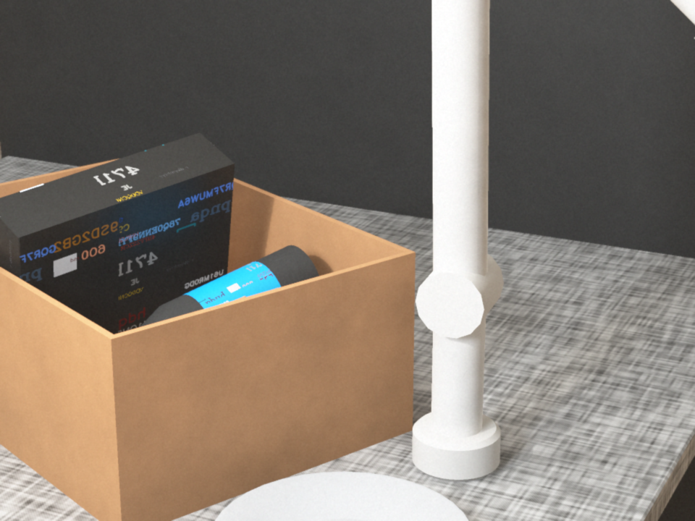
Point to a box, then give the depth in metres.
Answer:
(124, 231), 1.344 metres

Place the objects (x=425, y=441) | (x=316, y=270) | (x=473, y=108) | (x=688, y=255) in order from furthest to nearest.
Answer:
(x=688, y=255) > (x=316, y=270) > (x=425, y=441) > (x=473, y=108)

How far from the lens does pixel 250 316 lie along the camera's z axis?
1235 mm

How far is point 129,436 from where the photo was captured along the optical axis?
119.1 cm

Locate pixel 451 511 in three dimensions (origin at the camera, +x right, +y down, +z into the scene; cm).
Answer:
(8.1, 19.6, 121.2)

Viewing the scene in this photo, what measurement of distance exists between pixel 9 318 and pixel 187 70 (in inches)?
31.12

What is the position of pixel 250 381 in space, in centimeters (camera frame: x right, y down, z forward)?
(-7.8, 9.8, 125.3)

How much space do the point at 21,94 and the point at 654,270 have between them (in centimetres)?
91.9

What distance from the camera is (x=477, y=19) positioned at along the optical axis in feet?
3.876

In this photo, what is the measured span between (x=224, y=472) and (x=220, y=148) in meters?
0.840

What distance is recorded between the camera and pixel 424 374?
150.2 centimetres

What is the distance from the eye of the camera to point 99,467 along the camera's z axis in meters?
1.218

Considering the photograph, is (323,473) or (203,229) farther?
(203,229)

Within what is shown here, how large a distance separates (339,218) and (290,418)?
0.674 metres

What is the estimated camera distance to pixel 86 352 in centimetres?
119.2

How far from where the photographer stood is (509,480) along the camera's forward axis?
130.3 centimetres

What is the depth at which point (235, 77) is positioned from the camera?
199.2 cm

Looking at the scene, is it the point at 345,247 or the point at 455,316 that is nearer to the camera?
the point at 455,316
